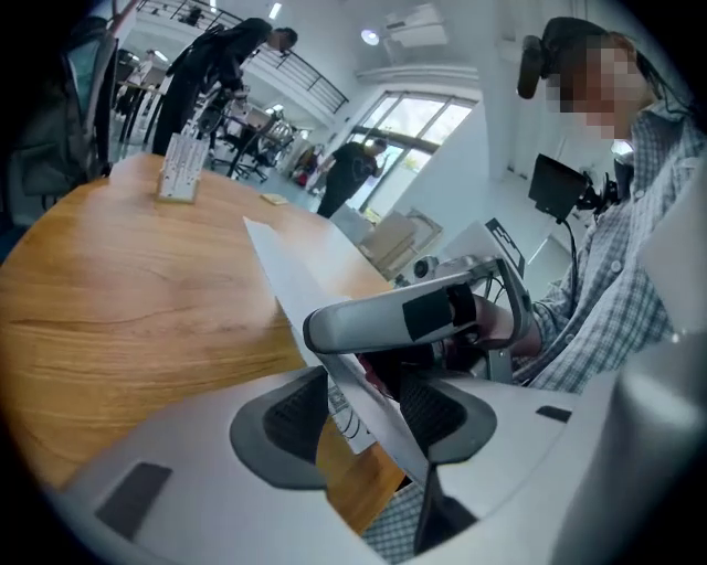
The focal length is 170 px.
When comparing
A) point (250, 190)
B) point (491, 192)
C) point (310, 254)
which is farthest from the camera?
point (491, 192)

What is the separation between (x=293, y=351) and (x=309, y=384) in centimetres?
15.7

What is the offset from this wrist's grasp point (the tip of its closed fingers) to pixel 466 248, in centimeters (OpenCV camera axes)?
(8.3, -8.2, 1.6)

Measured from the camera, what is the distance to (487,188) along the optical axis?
203.4 centimetres

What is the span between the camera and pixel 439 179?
2.50 m

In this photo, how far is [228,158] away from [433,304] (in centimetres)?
341.9

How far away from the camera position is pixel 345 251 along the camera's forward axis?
708 millimetres

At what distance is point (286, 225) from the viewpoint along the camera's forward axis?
518 mm

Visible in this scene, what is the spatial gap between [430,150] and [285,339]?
13.444 feet

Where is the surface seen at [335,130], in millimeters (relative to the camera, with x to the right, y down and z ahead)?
(-704, -4499, 3908)

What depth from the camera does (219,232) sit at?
276mm

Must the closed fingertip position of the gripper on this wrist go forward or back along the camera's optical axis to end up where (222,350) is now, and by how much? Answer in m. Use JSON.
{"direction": "forward", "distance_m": 0.034}

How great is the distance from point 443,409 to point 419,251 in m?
2.70

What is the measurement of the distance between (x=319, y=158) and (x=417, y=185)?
325.4 centimetres

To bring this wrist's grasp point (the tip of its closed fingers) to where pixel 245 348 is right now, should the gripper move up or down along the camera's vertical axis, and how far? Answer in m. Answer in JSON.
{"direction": "down", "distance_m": 0.023}

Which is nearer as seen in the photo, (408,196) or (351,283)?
(351,283)

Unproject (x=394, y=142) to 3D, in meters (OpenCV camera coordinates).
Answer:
(0.850, -3.327, 3.245)

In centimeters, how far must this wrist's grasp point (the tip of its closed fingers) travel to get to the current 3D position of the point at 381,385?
3.0

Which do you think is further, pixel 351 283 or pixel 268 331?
pixel 351 283

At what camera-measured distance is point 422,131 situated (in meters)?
2.84

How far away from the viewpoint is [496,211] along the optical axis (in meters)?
1.99

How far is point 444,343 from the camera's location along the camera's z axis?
0.12 m

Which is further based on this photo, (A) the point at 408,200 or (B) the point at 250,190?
(A) the point at 408,200

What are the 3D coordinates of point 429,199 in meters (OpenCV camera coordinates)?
(1.214, -1.449, 2.601)

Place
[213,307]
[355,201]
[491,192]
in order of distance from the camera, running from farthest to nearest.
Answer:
1. [355,201]
2. [491,192]
3. [213,307]

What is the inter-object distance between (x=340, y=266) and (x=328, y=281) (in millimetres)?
141

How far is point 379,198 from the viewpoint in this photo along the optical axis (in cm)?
346.2
